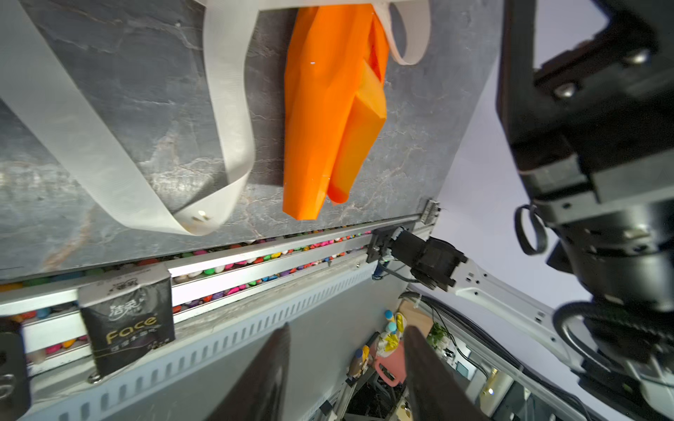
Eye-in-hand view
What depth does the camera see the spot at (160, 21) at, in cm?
The camera is 13.2 cm from the spot at (160, 21).
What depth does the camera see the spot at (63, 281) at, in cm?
The camera is 14.7 cm from the spot at (63, 281).
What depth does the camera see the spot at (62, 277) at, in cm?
The camera is 14.7 cm from the spot at (62, 277).
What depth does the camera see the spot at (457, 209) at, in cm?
The camera is 74.1 cm from the spot at (457, 209).
